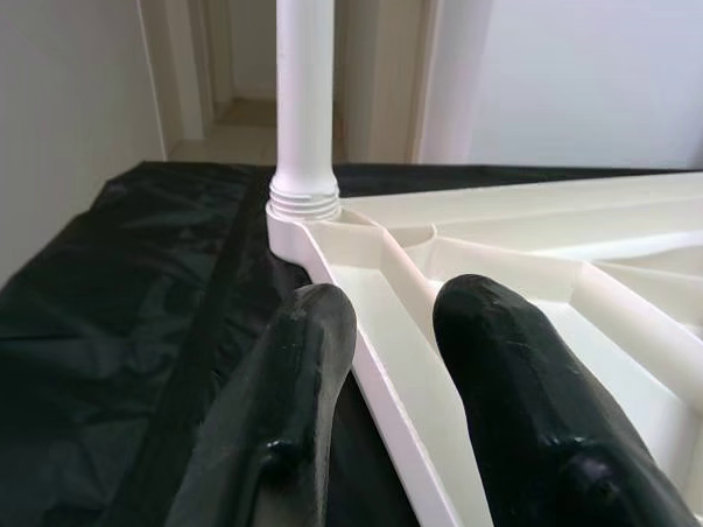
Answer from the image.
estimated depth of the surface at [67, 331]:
29.2 centimetres
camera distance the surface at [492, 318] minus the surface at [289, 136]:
-23.4 centimetres
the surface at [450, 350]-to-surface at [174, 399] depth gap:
16.0 centimetres
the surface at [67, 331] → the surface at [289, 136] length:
18.5 centimetres
